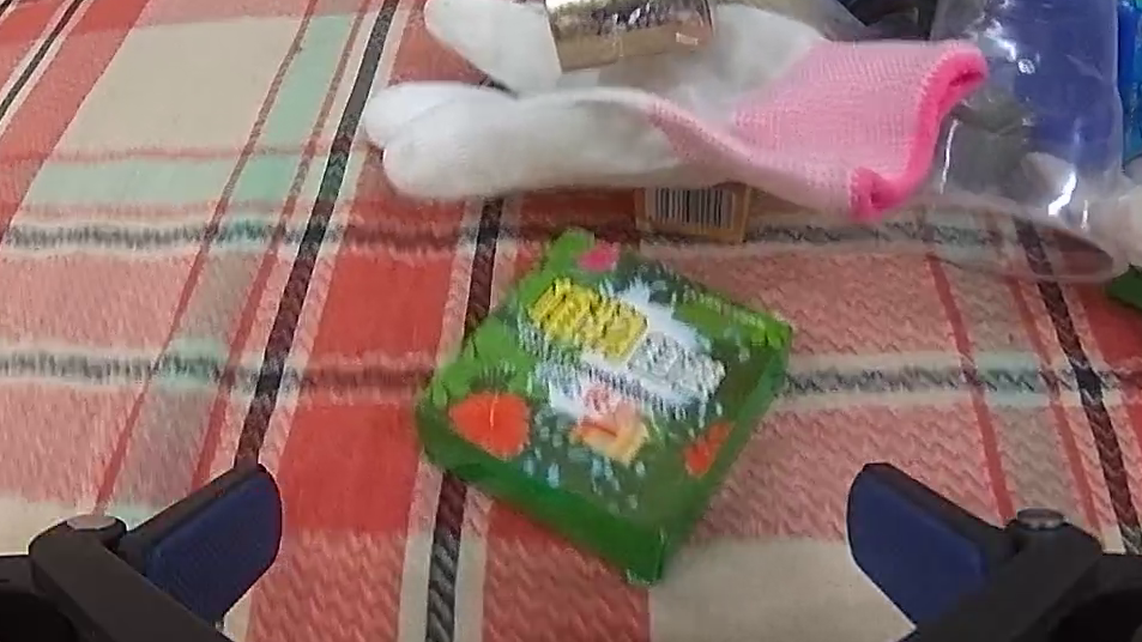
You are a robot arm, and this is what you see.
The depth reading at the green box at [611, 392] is 7 inches.
